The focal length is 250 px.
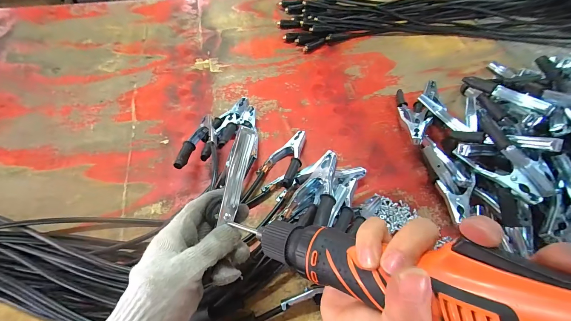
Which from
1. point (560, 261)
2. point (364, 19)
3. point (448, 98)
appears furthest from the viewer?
point (364, 19)

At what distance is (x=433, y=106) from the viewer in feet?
1.715

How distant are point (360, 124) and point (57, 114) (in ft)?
2.310

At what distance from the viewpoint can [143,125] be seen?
22.52 inches

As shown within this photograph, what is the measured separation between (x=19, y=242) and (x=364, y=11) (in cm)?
102.4

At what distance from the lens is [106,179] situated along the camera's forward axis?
49.1 centimetres

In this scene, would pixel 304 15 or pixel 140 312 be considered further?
pixel 304 15

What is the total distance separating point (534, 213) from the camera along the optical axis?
0.411 meters

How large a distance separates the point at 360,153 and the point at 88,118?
620 mm

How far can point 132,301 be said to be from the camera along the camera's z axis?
0.204 m

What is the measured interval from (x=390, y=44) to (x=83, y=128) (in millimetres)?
842

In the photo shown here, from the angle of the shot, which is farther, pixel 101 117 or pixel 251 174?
pixel 101 117

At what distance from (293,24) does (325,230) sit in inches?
30.32

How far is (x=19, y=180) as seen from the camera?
0.486 meters

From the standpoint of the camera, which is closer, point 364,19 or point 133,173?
point 133,173

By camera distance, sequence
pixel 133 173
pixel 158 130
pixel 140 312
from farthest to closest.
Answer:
pixel 158 130 > pixel 133 173 > pixel 140 312

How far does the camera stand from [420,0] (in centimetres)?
85.8

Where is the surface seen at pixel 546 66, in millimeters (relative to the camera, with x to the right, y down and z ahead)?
(479, -173, 456)

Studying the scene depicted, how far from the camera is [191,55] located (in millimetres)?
715

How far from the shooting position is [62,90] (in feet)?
2.058

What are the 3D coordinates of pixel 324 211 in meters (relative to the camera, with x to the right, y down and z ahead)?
(0.052, 0.069, 0.333)

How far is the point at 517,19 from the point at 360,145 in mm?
802

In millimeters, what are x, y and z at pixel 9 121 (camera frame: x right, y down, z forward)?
(-632, -90, 571)
